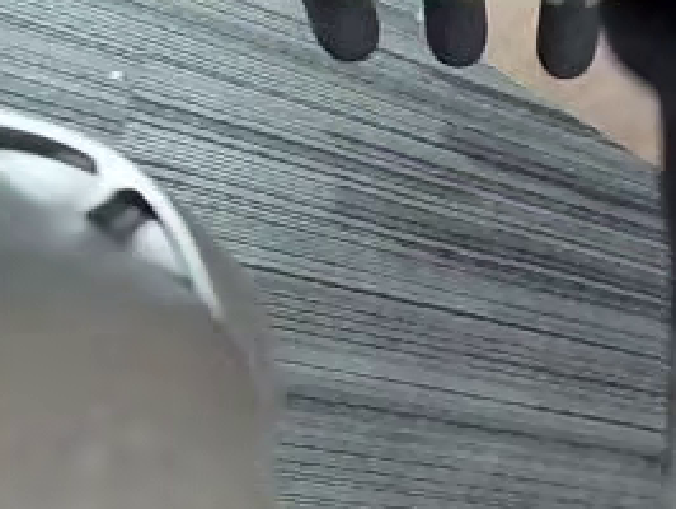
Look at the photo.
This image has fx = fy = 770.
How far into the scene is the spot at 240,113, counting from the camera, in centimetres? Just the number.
59.2

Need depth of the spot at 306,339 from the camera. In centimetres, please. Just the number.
58.4

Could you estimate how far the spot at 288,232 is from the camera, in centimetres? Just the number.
58.9

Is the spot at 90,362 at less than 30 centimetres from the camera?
Yep

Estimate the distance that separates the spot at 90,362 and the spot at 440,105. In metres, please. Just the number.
0.527

